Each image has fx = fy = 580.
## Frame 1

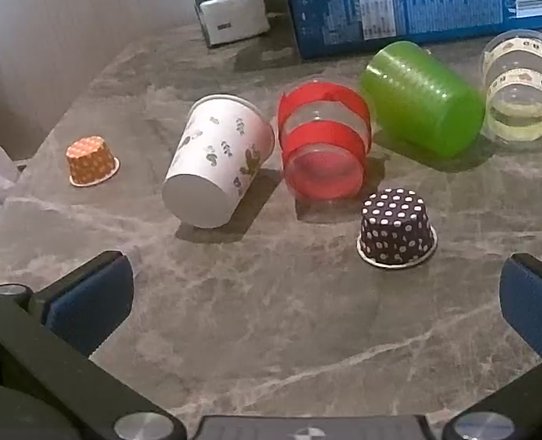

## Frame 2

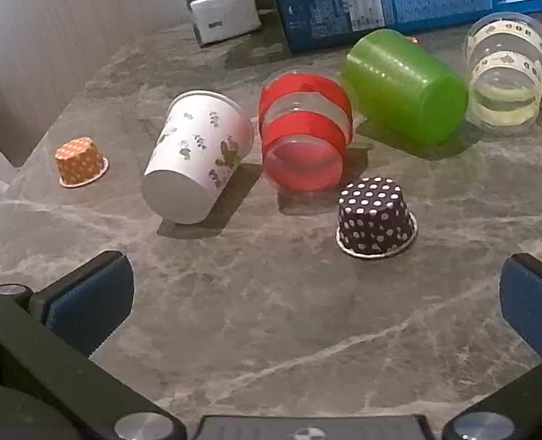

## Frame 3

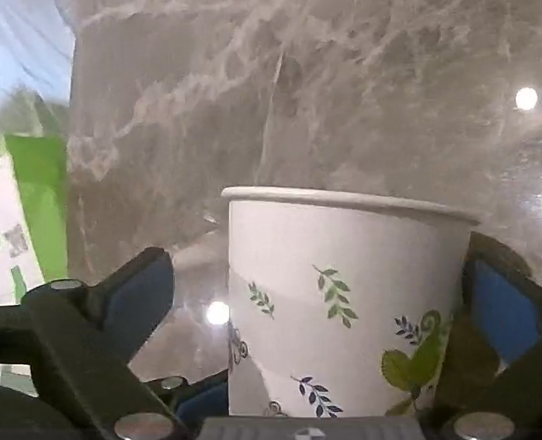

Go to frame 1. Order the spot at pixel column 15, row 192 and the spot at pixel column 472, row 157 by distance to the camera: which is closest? the spot at pixel column 472, row 157
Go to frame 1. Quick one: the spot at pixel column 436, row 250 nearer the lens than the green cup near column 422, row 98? yes
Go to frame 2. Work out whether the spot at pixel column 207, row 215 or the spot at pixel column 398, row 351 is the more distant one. the spot at pixel column 207, row 215
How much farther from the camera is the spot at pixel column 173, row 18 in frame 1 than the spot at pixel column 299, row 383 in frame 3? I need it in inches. 29.5 inches
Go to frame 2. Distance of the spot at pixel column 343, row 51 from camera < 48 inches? yes
